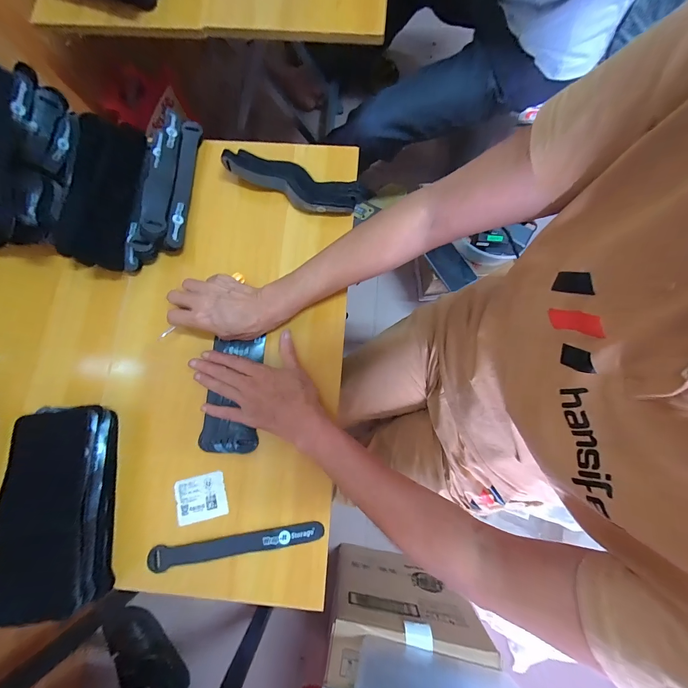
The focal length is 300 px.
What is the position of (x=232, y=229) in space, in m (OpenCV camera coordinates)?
(-0.170, -0.174, 0.456)

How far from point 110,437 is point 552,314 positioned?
48.6 cm

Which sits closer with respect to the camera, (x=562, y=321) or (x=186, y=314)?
(x=562, y=321)

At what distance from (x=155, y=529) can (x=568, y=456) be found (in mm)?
430

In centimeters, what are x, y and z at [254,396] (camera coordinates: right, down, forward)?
(-10.5, 6.1, 35.1)

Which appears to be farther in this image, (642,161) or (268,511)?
(268,511)

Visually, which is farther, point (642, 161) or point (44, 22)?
point (44, 22)

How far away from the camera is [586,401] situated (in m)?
0.21

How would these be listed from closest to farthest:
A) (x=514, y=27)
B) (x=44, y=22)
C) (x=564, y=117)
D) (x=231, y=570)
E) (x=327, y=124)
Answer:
(x=564, y=117)
(x=231, y=570)
(x=44, y=22)
(x=514, y=27)
(x=327, y=124)

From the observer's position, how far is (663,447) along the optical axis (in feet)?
0.54

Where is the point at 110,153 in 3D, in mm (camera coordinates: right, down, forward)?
(-315, -258, 406)

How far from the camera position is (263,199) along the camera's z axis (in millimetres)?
448

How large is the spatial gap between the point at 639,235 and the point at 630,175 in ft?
0.11

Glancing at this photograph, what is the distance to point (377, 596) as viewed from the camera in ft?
1.96

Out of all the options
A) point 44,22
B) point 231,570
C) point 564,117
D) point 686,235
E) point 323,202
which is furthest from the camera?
point 44,22

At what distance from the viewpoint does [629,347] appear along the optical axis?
179 millimetres

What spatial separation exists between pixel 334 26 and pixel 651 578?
1209 mm

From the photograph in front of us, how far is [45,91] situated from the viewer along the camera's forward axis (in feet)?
1.26

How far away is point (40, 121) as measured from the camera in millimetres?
384

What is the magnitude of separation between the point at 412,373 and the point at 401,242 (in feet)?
0.76

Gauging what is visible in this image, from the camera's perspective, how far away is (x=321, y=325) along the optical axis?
15.93 inches

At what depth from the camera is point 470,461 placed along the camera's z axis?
417 mm

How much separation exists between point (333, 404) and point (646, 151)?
321mm
